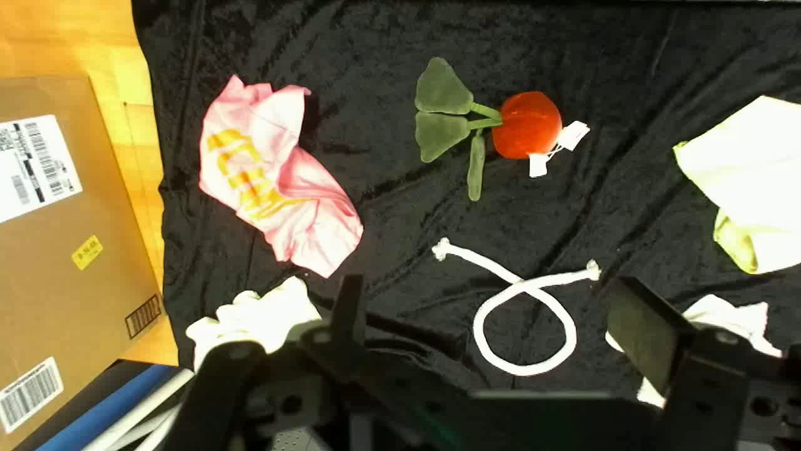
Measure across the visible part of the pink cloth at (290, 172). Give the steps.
True span ≈ 26.5 cm
Opposite edges: (214, 101), (360, 237)
Apparent span = √((360 − 214)² + (237 − 101)²) = 200 px
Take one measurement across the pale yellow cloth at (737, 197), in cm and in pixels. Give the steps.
True span ≈ 18.2 cm
Opposite edges: (737, 111), (737, 265)
Apparent span = 265 − 111 = 154 px
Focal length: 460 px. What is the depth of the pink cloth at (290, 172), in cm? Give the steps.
Depth = focal length × true span ÷ apparent span = 460 × 26.5 ÷ 200 = 61.0 cm
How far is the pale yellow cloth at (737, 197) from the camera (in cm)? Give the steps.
Depth = focal length × true span ÷ apparent span = 460 × 18.2 ÷ 154 = 54.4 cm
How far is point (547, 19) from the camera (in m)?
0.53
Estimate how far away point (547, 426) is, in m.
0.09
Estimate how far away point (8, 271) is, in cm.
51.7
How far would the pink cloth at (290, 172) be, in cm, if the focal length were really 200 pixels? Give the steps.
Depth = focal length × true span ÷ apparent span = 200 × 26.5 ÷ 200 = 26.5 cm
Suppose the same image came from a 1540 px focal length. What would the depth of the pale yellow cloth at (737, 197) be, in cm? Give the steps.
Depth = focal length × true span ÷ apparent span = 1540 × 18.2 ÷ 154 = 182.0 cm
